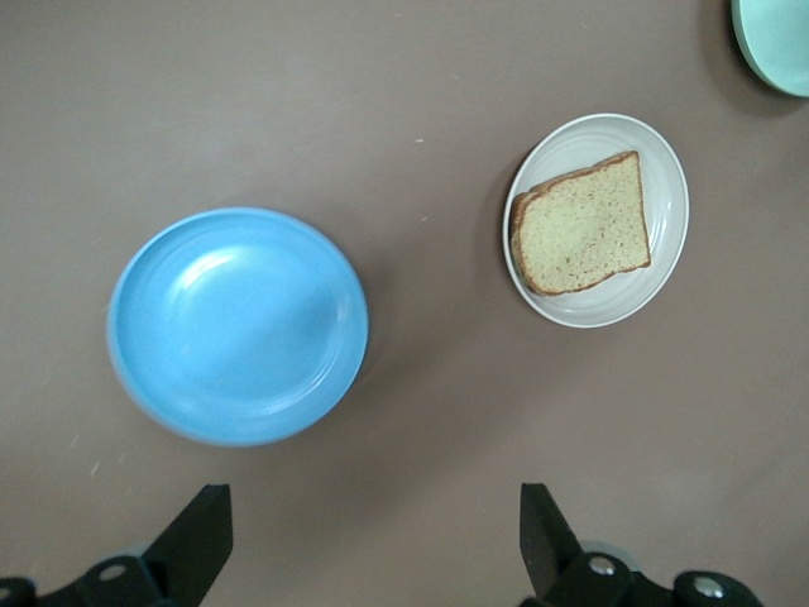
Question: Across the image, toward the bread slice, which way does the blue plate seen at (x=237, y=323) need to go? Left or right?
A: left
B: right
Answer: B

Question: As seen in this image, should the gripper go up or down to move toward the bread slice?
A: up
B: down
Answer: A

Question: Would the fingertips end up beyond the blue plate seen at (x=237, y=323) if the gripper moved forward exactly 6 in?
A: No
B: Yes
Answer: A

